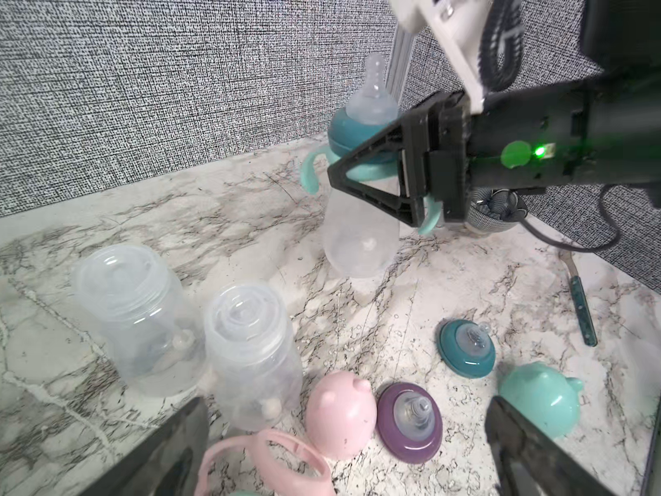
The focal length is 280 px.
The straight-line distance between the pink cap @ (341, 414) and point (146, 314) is 16.2 centimeters.
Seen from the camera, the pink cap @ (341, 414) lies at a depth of 22.6 centimeters.
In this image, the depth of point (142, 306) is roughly 18.6 centimeters.
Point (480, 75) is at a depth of 15.5 centimeters.
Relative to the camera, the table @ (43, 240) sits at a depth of 35.4 centimeters.
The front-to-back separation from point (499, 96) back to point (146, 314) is 3.0 centimeters.
